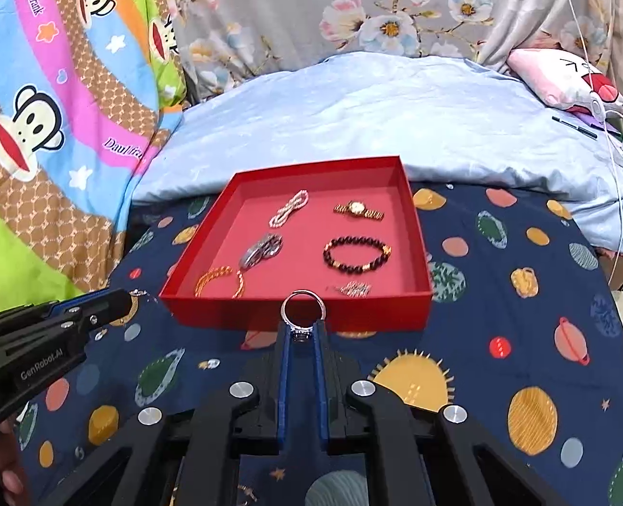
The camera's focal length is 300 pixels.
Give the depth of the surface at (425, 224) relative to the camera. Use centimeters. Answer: around 33.2 cm
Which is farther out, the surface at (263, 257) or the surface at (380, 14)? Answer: the surface at (380, 14)
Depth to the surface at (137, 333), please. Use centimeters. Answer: around 28.6 cm
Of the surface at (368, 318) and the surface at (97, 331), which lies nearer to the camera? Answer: the surface at (368, 318)
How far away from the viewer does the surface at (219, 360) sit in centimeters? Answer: around 24.7 cm
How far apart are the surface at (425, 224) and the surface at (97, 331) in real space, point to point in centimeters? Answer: around 42.8 cm
